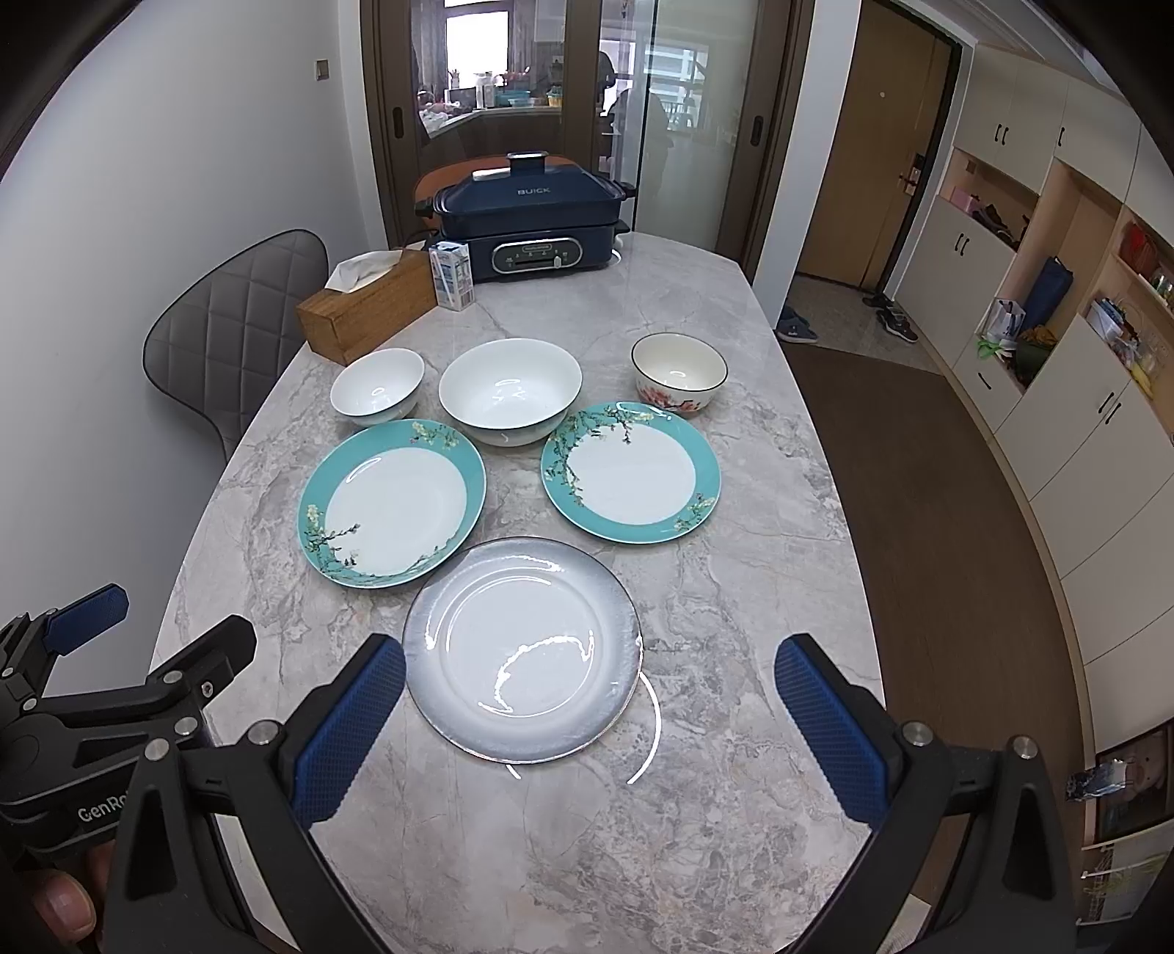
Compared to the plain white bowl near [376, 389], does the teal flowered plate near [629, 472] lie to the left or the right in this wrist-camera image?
right
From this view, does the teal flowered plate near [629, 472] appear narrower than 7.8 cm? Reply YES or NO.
NO
